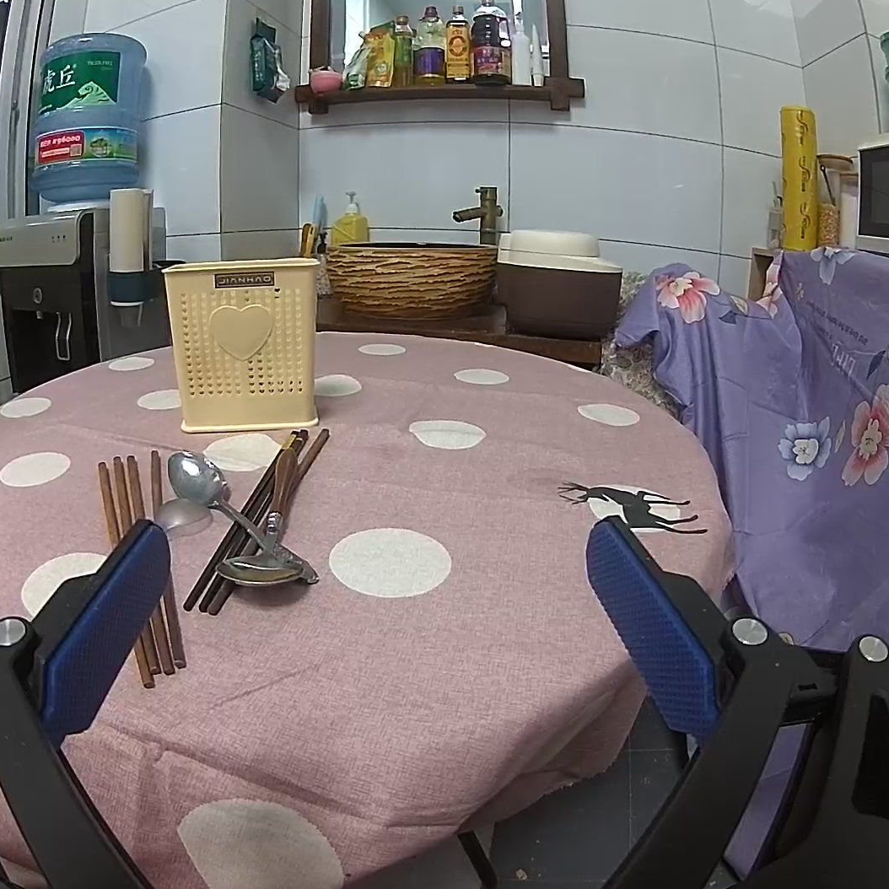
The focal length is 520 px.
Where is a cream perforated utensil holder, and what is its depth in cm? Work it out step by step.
Pixel: (243, 359)
Endpoints: (172, 347), (315, 343)
Span in pixels = √((315 - 172)² + (347 - 343)²) = 143 px
Physical span ≈ 13.2 cm
Distance = focal length × physical span / span in pixels = 520 × 13.2 / 143 = 48.0 cm
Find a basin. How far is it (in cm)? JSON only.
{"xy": [410, 277], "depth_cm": 96.8}
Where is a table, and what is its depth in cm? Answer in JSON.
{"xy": [460, 674], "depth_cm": 20.6}
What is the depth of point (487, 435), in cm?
47.3
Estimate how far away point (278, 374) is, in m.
0.47
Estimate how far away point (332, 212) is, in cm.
140.9
